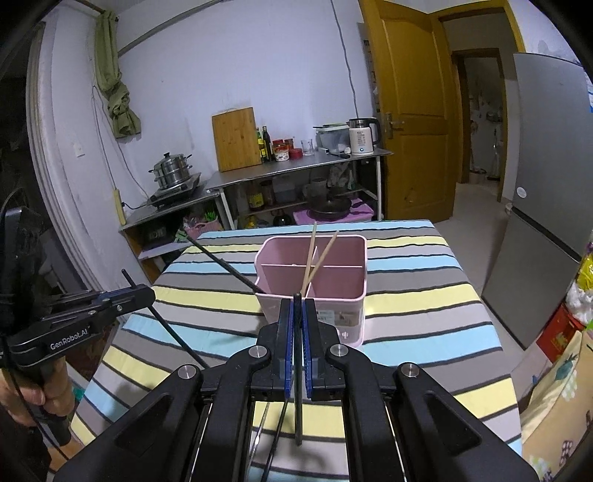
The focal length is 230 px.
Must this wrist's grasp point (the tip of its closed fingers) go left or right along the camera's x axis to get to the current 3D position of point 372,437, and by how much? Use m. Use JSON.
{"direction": "right", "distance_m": 0.019}

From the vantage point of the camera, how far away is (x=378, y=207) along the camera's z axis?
1519mm

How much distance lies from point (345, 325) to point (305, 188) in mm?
1504

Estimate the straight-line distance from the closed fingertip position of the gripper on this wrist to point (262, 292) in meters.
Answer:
0.177

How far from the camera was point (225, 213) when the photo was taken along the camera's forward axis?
1.312 meters

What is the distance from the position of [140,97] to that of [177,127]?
449 mm

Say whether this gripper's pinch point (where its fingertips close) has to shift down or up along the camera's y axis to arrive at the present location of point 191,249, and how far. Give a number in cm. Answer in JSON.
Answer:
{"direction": "up", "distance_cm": 3.4}

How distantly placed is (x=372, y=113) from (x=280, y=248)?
5.877ft

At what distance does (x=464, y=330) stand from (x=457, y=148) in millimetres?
1975

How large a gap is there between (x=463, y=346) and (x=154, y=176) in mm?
1969

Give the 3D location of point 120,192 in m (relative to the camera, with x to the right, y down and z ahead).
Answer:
(-1.232, -0.399, 1.224)

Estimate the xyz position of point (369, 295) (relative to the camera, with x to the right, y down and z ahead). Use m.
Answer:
(0.135, 0.084, 0.392)

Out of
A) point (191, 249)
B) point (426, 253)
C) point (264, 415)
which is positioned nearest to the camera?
point (264, 415)

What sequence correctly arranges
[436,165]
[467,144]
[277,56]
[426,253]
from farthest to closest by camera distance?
1. [467,144]
2. [436,165]
3. [277,56]
4. [426,253]

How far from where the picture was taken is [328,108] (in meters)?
1.504

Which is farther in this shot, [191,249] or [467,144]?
[467,144]

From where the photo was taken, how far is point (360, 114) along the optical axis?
5.128 ft

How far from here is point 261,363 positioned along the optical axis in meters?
0.074

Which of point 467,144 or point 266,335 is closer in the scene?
point 266,335

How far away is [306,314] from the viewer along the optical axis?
0.348 ft

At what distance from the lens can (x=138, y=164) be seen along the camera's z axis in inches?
54.91

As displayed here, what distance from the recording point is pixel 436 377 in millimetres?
229

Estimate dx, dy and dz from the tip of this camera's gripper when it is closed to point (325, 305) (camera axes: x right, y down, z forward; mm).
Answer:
(35, 32, 140)

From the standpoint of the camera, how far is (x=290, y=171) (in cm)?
124.9

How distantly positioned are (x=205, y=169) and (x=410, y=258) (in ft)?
5.202

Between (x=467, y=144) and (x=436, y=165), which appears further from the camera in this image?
(x=467, y=144)

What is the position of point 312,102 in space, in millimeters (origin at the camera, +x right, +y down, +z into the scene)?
(129, -1105, 1461)
